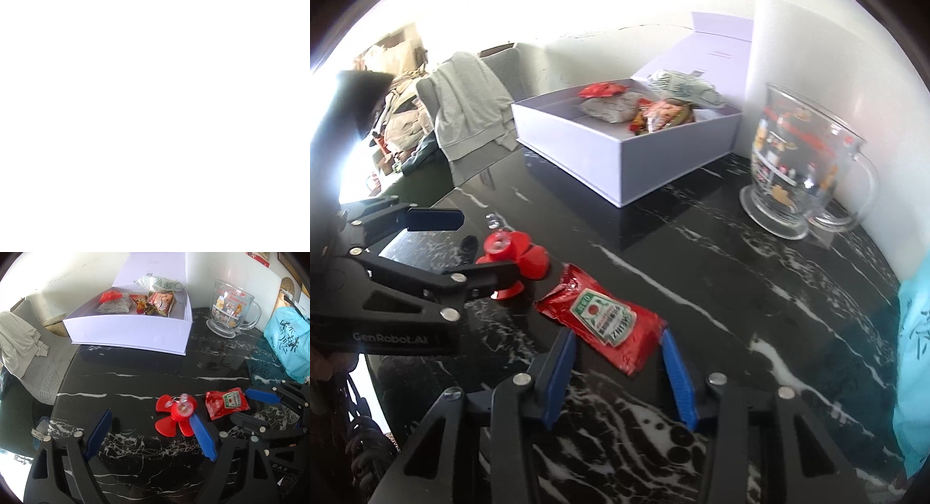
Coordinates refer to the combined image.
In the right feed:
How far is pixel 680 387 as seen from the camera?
7.8cm

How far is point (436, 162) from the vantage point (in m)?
0.650

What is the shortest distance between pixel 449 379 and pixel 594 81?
88.9 centimetres

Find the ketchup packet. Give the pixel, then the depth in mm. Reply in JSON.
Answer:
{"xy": [603, 315], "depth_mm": 127}

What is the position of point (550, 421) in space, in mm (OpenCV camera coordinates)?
(-23, 54, 61)

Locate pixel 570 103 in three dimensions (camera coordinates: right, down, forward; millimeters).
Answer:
(-74, -231, 317)

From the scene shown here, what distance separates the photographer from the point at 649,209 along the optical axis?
19.7cm

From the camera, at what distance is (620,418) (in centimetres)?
9.9

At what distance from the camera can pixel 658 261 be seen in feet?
0.533

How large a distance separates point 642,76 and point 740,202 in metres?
0.303

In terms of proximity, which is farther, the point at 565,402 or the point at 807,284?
the point at 807,284

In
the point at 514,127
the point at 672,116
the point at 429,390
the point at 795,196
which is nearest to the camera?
the point at 429,390

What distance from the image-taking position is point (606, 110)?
0.972 ft

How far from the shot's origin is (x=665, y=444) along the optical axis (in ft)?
0.293

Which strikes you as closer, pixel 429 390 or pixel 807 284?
pixel 429 390

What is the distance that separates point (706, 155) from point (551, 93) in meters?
0.235

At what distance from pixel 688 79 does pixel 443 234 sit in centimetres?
29.8

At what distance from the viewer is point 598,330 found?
124 mm
